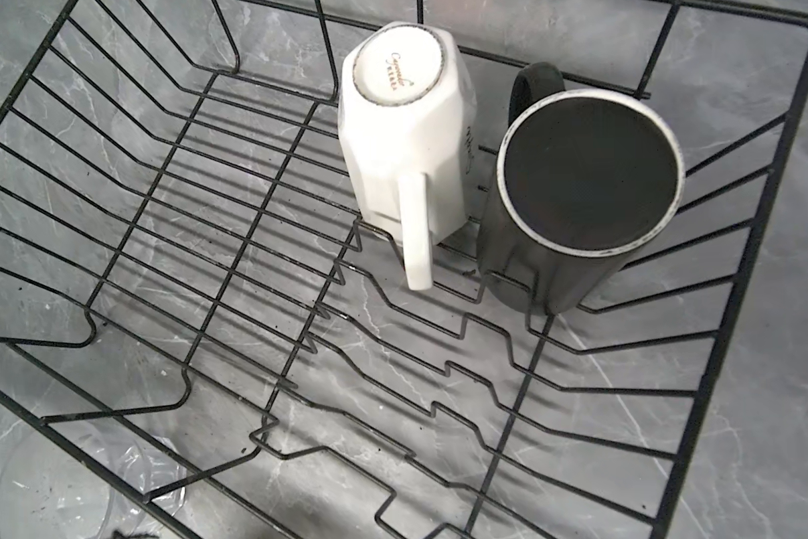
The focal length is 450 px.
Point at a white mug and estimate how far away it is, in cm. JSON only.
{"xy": [402, 131], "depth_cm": 22.0}
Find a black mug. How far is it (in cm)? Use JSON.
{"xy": [583, 179], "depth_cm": 20.3}
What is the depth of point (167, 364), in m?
0.370
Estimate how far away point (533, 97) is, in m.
0.235
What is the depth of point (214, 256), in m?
0.384
